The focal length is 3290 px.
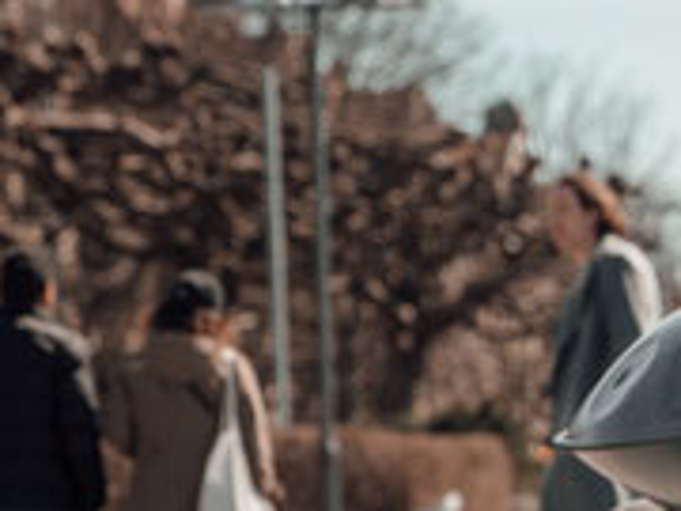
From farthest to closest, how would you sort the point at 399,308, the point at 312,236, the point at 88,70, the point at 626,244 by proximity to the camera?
the point at 399,308
the point at 312,236
the point at 88,70
the point at 626,244

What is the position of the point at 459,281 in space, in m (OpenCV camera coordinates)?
(1.88, 0.42, 51.81)

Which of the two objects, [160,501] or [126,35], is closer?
[160,501]

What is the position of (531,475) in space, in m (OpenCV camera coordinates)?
(1.83, 2.11, 31.56)

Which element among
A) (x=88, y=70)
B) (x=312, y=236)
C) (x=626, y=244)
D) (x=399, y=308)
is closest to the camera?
(x=626, y=244)

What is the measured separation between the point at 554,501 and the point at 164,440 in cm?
163

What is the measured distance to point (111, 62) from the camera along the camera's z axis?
2651 centimetres

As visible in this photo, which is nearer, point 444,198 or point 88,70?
point 88,70

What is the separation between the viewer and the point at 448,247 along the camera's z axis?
138 ft

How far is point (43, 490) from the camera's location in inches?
460

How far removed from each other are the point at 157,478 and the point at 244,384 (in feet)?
1.56

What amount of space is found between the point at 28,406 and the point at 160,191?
17511mm

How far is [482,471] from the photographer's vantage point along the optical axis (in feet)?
88.9

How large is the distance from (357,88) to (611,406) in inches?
1759

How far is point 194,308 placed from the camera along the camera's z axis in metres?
12.2

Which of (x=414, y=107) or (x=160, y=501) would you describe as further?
(x=414, y=107)

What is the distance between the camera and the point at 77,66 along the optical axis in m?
25.8

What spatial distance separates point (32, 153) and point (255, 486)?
1360 centimetres

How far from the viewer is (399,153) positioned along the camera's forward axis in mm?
39235

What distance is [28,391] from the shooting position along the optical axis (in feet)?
38.7

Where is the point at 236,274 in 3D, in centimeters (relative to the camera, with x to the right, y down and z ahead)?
(-106, 19, 3382)

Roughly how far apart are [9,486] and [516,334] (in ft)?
121

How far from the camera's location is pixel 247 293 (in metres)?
42.4
